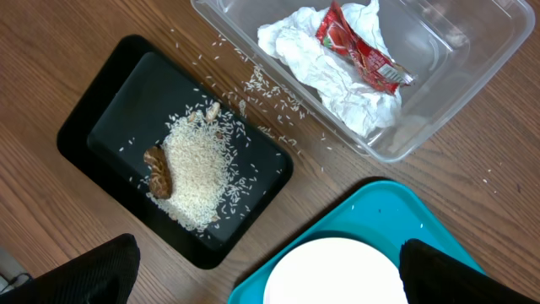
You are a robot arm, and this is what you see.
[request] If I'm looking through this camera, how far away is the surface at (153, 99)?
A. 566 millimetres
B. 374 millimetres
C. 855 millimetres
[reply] B. 374 millimetres
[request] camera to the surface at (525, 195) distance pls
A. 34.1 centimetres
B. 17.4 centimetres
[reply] A. 34.1 centimetres
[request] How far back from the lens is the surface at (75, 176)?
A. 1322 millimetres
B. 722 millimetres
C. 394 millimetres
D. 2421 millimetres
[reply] C. 394 millimetres
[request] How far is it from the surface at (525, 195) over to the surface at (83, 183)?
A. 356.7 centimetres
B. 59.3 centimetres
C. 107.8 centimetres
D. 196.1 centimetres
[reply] B. 59.3 centimetres
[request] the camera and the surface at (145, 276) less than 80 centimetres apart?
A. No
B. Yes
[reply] B. Yes
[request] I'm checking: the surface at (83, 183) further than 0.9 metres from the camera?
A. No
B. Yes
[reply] A. No
